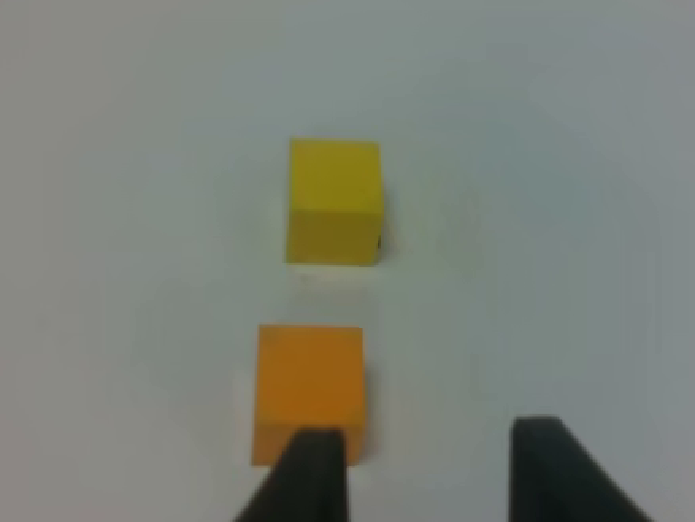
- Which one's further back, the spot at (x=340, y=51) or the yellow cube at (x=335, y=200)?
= spot at (x=340, y=51)
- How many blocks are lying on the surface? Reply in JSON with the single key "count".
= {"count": 2}
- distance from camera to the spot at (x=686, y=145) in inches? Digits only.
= 20.1
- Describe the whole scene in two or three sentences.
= A yellow block and an orange block sit on a plain, pale grey surface, with the yellow one farther up the view. Two dark, blurry gripper fingers reach in from the bottom edge, and the left one overlaps part of the orange block.
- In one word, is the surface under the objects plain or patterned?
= Plain
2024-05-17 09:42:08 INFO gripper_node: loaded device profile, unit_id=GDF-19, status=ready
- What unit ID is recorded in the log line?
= GDF-19
